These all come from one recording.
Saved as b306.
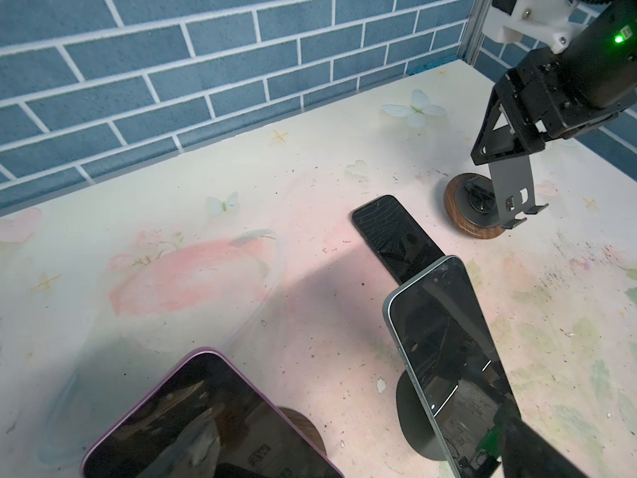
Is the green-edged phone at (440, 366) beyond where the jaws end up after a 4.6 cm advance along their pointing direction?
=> Yes.
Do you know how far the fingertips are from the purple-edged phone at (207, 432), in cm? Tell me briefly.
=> 4.6 cm away.
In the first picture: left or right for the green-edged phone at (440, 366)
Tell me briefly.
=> Right, as far as I can tell.
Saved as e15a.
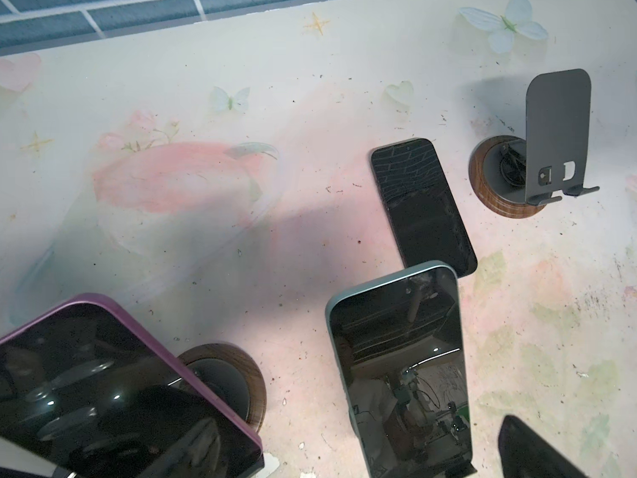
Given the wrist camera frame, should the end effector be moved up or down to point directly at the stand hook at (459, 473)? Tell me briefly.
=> That's a move down.
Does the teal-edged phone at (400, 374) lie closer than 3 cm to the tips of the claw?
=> No.
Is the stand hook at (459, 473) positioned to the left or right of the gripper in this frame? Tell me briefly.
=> Right, no doubt.
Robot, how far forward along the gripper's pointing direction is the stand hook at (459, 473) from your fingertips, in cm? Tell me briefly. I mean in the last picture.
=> About 5.1 cm.
